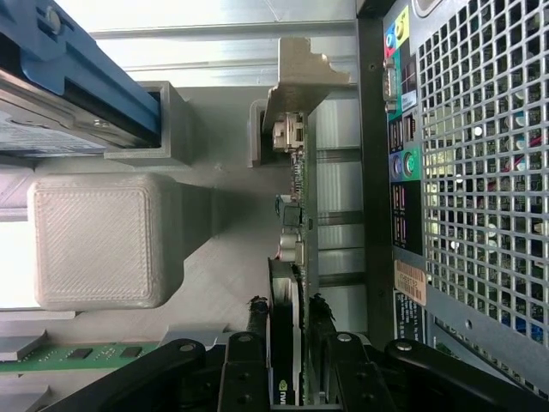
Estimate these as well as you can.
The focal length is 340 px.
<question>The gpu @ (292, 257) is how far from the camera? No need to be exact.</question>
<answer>Depth: 16 centimetres.</answer>
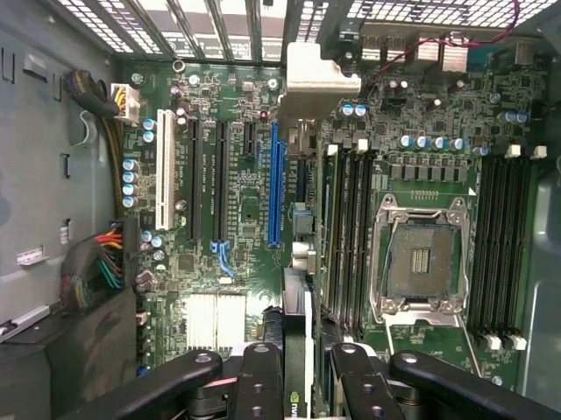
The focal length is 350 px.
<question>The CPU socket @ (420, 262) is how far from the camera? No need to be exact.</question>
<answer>Depth: 27 centimetres.</answer>
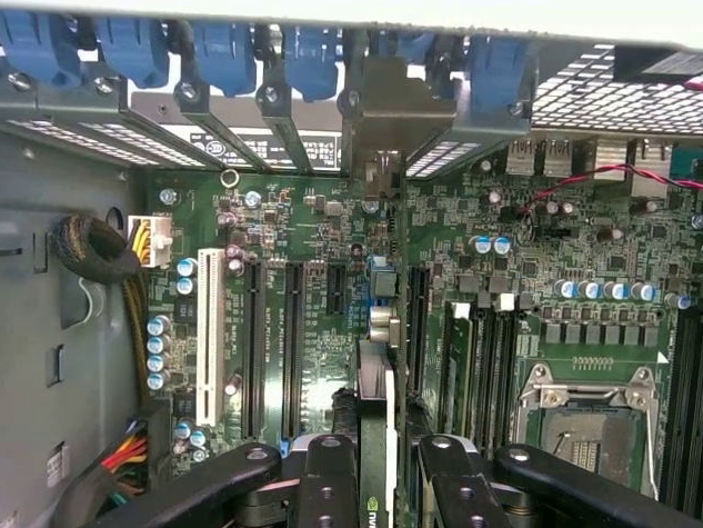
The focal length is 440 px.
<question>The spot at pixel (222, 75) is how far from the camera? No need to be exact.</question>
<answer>Depth: 10 centimetres.</answer>
